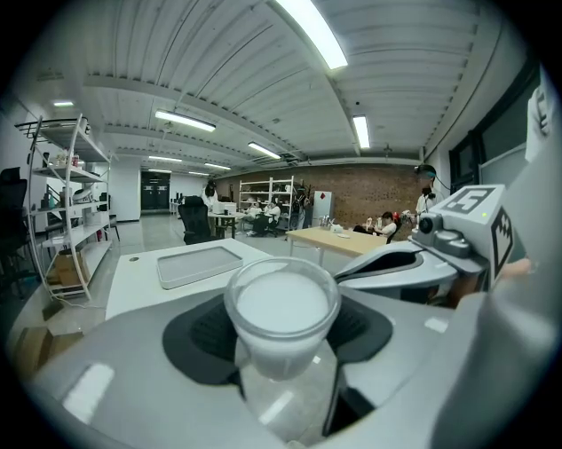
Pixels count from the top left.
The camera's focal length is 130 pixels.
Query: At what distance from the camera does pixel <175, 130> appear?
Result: ~1.93 metres.
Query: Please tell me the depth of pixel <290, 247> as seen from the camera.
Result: ~1.15 metres.
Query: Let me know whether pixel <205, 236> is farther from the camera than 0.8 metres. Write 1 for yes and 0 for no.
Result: 1
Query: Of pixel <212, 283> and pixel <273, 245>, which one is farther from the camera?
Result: Pixel <273, 245>.
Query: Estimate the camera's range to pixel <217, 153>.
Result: ~3.34 metres.
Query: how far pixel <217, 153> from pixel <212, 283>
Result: ~4.06 metres.
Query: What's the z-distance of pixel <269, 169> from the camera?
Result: ~4.06 metres.
